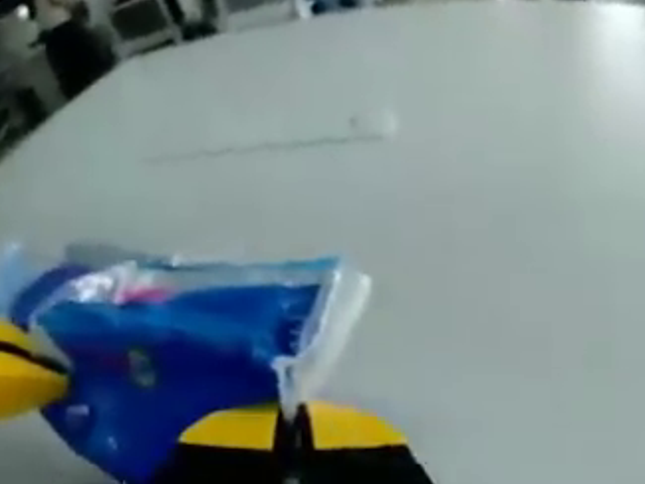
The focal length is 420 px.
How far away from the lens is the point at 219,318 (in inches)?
5.62

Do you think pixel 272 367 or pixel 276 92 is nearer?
pixel 272 367

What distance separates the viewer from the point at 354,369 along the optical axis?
0.733 feet

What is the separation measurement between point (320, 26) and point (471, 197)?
0.628 m

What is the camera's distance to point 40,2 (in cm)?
241.8

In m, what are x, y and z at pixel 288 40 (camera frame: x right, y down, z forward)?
(-0.059, -0.383, 0.736)

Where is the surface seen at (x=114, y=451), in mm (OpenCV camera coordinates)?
(-83, 88, 142)

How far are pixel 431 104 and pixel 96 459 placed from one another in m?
0.433

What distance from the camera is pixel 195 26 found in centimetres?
258.2

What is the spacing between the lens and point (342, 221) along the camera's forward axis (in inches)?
12.50

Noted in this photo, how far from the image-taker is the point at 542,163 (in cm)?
32.0

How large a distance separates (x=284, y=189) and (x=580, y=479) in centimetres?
31.0

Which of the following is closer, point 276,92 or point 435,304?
point 435,304

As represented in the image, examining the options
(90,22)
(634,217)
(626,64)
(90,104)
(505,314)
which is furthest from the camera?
(90,22)

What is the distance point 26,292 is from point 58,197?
0.650ft

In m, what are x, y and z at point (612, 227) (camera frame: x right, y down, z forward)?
(0.211, -0.007, 0.253)

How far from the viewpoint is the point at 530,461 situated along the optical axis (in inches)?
6.42

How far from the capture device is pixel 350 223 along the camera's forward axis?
314 millimetres

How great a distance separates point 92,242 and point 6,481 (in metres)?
0.242

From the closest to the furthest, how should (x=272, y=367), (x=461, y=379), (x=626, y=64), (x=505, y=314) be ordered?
(x=272, y=367) < (x=461, y=379) < (x=505, y=314) < (x=626, y=64)

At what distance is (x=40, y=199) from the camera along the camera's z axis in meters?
0.470

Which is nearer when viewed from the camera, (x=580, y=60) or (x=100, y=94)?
(x=580, y=60)

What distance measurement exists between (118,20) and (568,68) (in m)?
2.671
